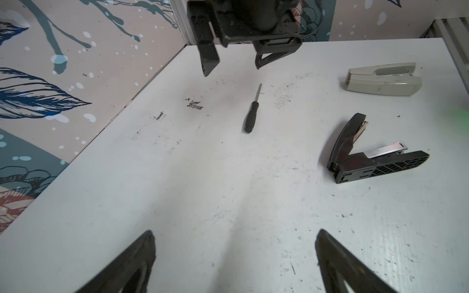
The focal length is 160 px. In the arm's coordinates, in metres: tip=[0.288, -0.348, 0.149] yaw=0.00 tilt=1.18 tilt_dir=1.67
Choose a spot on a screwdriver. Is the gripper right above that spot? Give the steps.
Screwdriver: pixel (251, 115)
Where the gripper would land: (258, 265)
Gap right in the image ≈ 0.014 m (as if seen from straight overhead; perspective puts the point's pixel left of the landing spot)
Gap up in the image ≈ 0.224 m
Image right, in the arm's axes = (cos(yaw), sin(yaw)) = (cos(0.00), sin(0.00)) = (1.000, 0.000)
Image up, in the arm's axes = (-sin(yaw), cos(yaw)) = (0.000, 1.000)
Move = gap right · image right + gap up · image up = 0.014 · (1.000, 0.000) + 0.224 · (0.000, 1.000) = (0.014, 0.224) m
Goal = tip + move = (0.288, -0.348) + (0.014, 0.224) = (0.302, -0.124) m
Length of the move = √(0.014² + 0.224²) = 0.224 m
Lined up (within 0.02 m)? 0.224 ≥ 0.02, so no
